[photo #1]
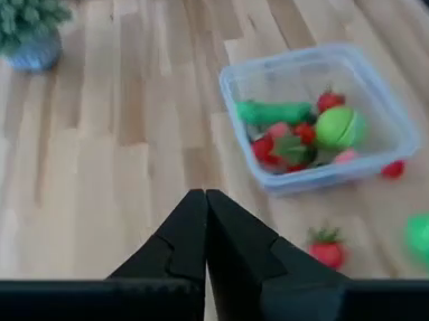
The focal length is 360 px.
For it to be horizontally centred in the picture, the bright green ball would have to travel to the left.
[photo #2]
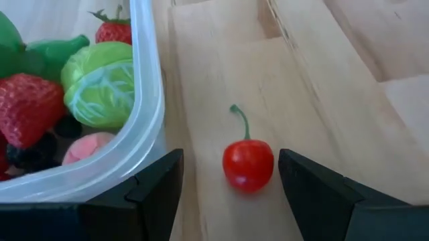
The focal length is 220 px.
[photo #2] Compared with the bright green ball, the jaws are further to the right in the image.
